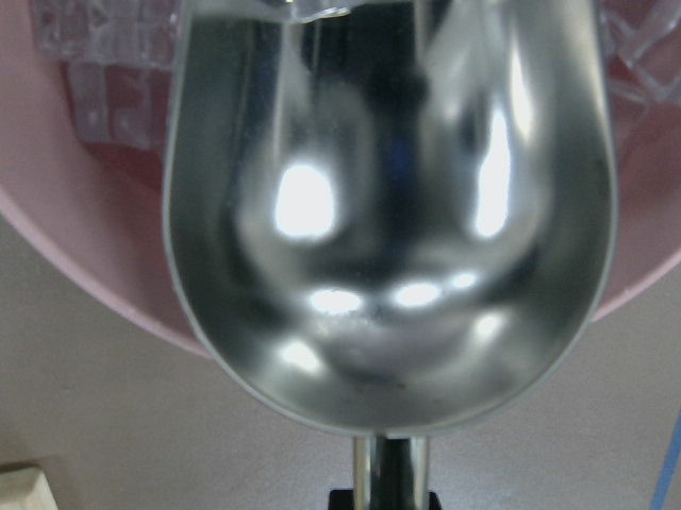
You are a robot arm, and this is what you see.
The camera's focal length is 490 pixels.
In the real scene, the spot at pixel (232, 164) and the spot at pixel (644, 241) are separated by 11 cm, point to point.
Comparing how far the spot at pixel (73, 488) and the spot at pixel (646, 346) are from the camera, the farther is the spot at pixel (646, 346).
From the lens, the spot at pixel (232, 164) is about 11 cm away.
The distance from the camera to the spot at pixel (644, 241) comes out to 14 cm.
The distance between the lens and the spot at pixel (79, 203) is 12 cm.
